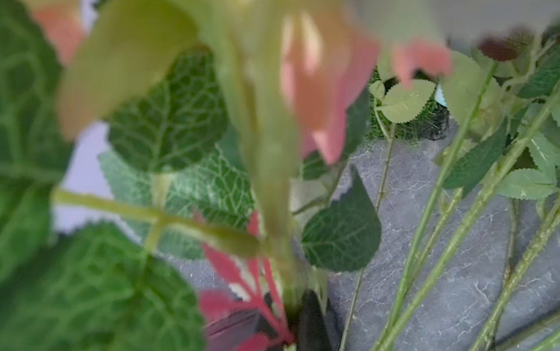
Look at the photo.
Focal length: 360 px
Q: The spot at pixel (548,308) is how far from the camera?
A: 24.2 centimeters
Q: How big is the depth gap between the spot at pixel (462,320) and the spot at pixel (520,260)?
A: 4.9 centimeters
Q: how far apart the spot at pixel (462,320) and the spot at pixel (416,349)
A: 4.9 centimeters
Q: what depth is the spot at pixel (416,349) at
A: 31.5 centimeters
